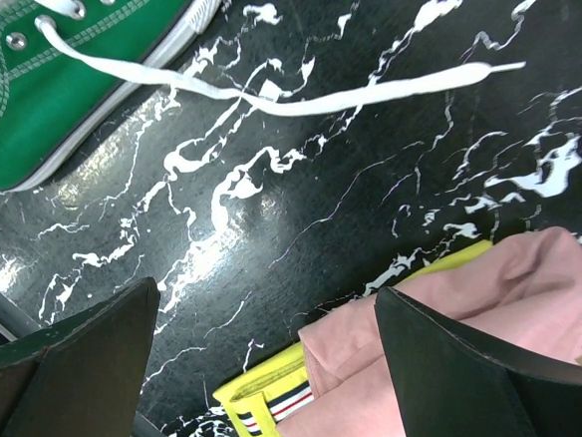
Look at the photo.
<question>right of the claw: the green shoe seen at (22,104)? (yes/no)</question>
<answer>No</answer>
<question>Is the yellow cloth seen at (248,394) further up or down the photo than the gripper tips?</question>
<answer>Down.</answer>
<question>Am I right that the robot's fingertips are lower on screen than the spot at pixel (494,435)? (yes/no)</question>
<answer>No.</answer>
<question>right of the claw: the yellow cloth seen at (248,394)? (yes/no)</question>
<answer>No</answer>
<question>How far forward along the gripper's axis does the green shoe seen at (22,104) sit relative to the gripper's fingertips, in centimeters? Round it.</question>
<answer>Roughly 12 cm.</answer>
